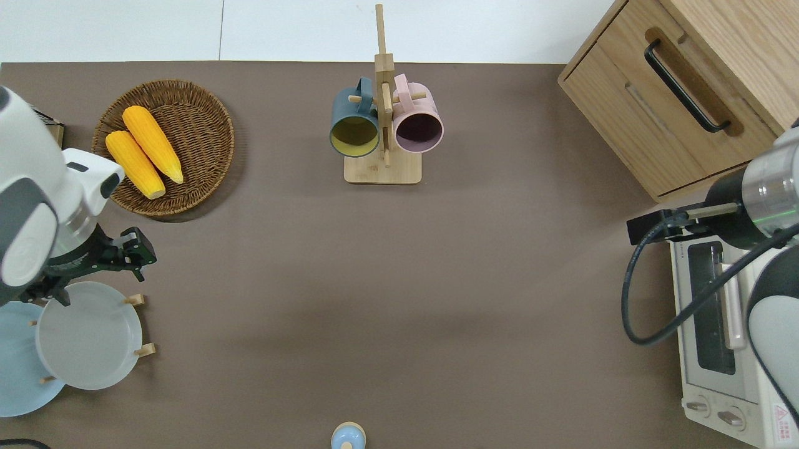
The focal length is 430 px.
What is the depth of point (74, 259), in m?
0.471
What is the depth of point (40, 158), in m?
0.364
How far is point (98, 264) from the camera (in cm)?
52.5
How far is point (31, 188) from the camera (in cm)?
34.6
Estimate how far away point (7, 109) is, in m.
0.329
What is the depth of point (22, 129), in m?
0.341
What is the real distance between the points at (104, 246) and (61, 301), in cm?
13.1
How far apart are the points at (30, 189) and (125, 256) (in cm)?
24.2
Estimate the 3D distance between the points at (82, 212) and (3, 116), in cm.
13.2
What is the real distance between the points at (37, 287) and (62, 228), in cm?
17.9
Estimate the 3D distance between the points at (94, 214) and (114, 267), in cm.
11.6
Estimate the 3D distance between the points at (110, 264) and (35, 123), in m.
0.233
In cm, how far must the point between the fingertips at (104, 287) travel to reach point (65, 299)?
4.5
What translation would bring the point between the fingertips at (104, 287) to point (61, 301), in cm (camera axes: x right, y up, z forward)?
-2.9, -1.3, -3.9
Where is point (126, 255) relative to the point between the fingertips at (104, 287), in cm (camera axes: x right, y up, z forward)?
4.3, 4.5, -2.1
